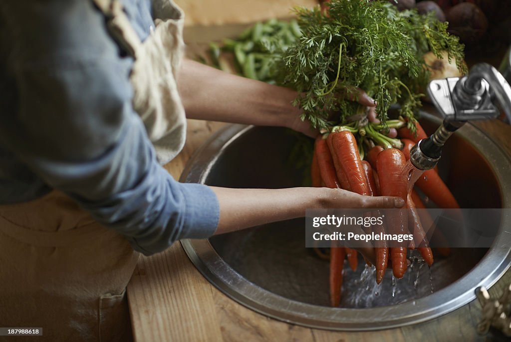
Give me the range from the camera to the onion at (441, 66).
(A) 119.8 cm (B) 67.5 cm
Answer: A
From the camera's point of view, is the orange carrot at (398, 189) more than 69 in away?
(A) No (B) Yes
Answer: A
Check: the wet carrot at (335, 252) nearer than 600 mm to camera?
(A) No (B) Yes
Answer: A
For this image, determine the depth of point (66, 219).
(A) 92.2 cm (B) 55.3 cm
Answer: A
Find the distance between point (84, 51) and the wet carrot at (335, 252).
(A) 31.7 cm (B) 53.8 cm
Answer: B
